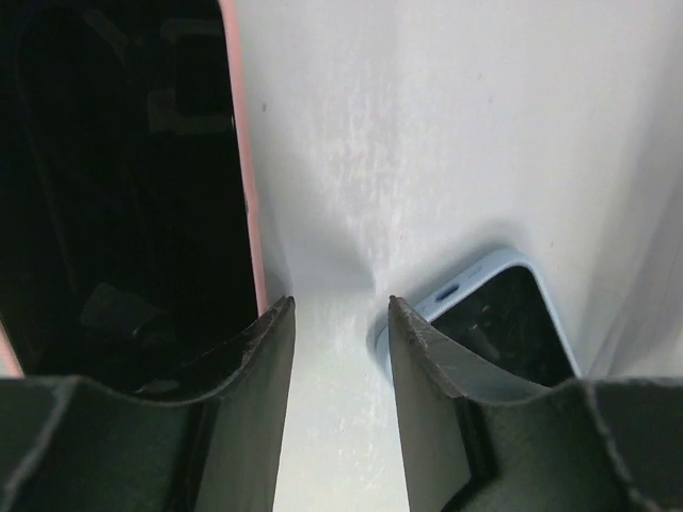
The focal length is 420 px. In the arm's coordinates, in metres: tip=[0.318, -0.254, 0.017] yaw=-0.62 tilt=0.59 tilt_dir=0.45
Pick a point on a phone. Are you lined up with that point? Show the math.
Phone: at (494, 308)
Spot straight below the gripper: (332, 297)
Gap right in the picture ≈ 0.068 m
Gap up in the picture ≈ -0.013 m
Picture right, in the arm's axes = (cos(yaw), sin(yaw)) = (cos(-0.62), sin(-0.62)) = (0.814, -0.581)
Picture up, in the arm's axes = (-sin(yaw), cos(yaw)) = (0.581, 0.814)
Move = gap right · picture right + gap up · picture up = 0.068 · (0.814, -0.581) + (-0.013) · (0.581, 0.814) = (0.048, -0.050) m
Target = tip + move = (0.318, -0.254) + (0.048, -0.050) = (0.366, -0.304) m
Length of the move = √(0.048² + (-0.050)²) = 0.069 m
Lined up (within 0.02 m)? 0.069 ≥ 0.02, so no
